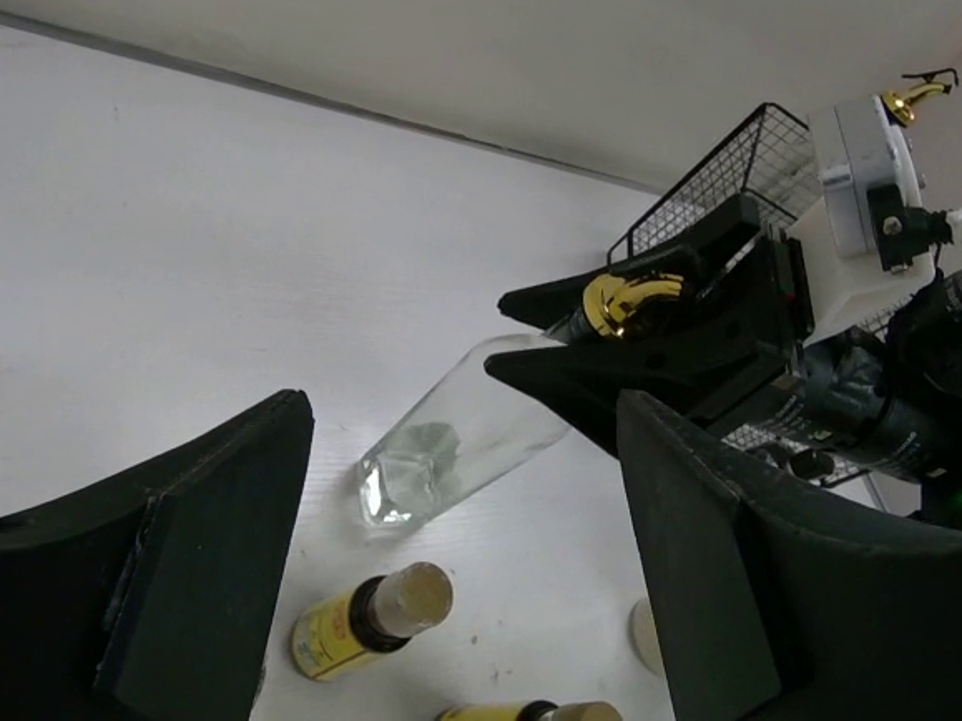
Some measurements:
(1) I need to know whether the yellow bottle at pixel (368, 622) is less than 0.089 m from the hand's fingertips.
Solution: no
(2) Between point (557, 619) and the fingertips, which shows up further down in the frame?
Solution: point (557, 619)
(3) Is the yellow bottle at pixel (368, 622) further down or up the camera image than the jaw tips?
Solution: down
